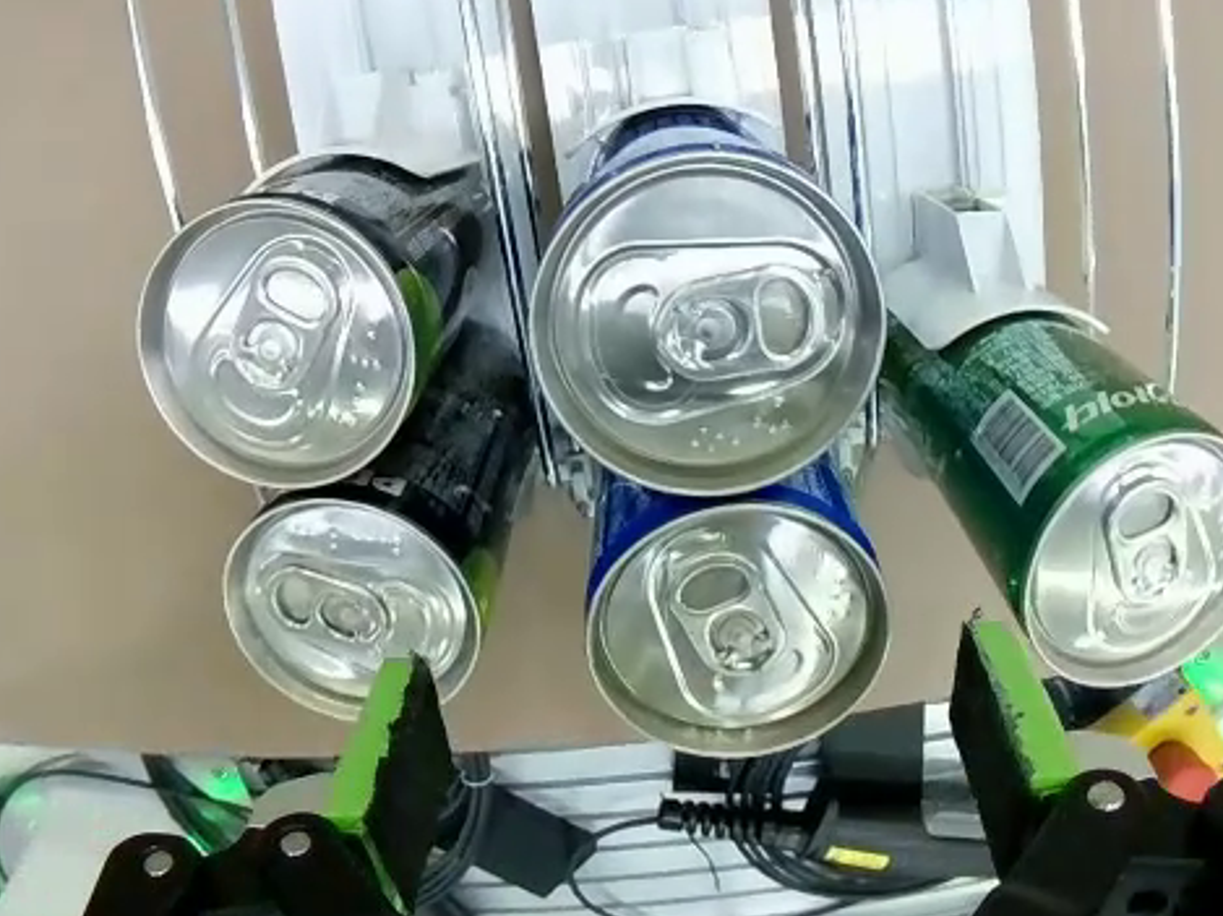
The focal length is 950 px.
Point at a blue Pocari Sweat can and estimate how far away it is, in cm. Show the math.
Location: (734, 611)
Edge pixels: (587, 622), (884, 600)
Size in the image = √((884 − 587)² + (622 − 600)²) = 298 px
Actual size ≈ 4.9 cm
Distance = focal length × actual size ÷ size in the image = 950 × 4.9 ÷ 298 = 15.6 cm
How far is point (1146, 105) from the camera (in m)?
0.253
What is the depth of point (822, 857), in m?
0.499
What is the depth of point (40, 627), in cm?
33.4
